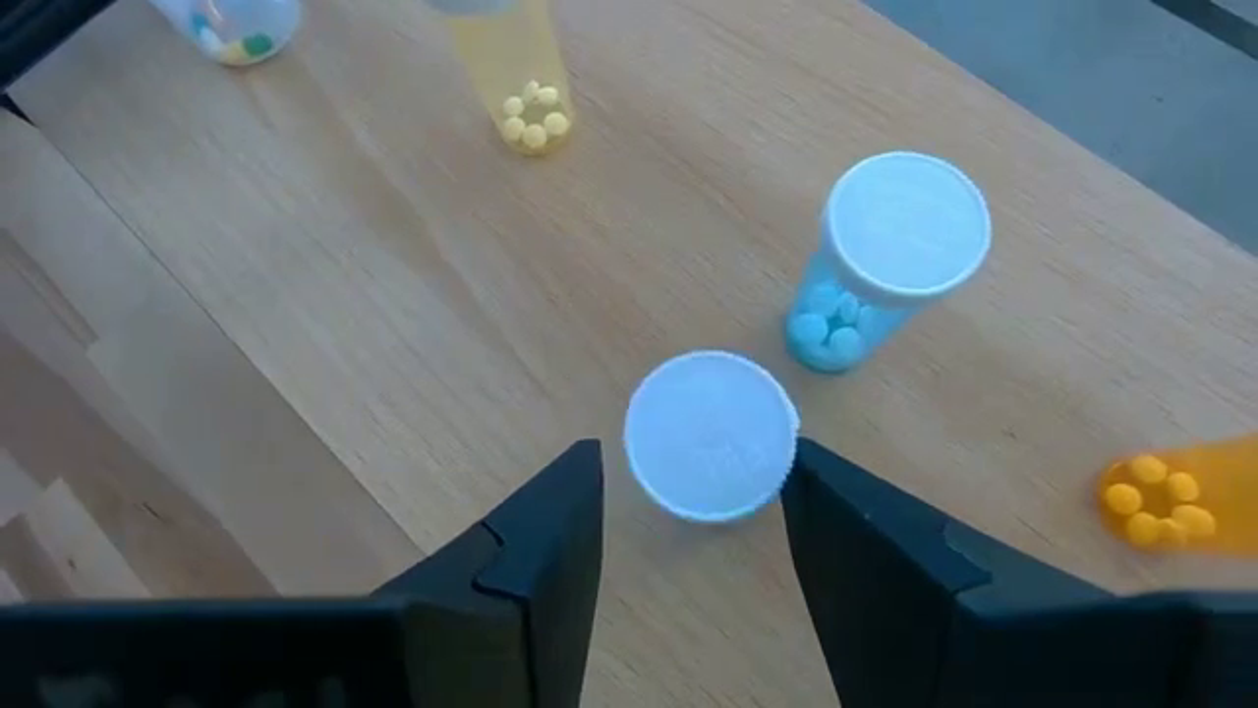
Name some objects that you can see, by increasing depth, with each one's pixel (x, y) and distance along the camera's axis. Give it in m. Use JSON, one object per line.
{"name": "clear pill bottle", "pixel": [901, 231], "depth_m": 0.103}
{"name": "yellow pill bottle", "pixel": [1203, 498], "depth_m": 0.137}
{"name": "yellow pill bottle", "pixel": [510, 52], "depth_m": 0.144}

